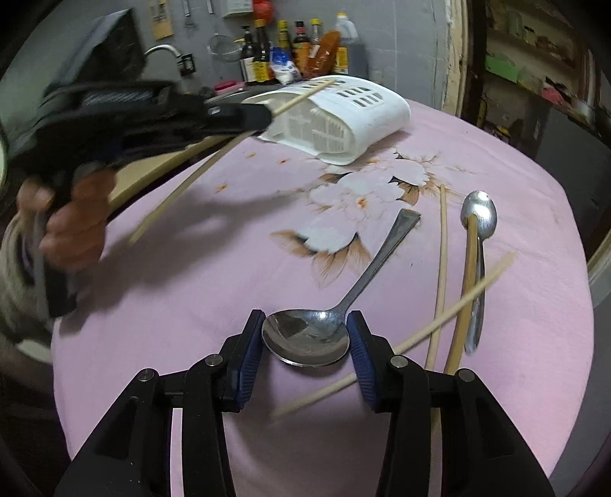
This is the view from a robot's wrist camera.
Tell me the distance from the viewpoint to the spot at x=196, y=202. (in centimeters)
21.6 centimeters

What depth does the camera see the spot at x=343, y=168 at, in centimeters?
22.1 centimeters

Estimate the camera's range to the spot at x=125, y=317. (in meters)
0.134 meters

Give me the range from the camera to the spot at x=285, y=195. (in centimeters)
20.0 centimeters

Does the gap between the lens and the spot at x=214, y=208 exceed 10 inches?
no

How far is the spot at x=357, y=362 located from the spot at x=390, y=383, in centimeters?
2.8 centimeters

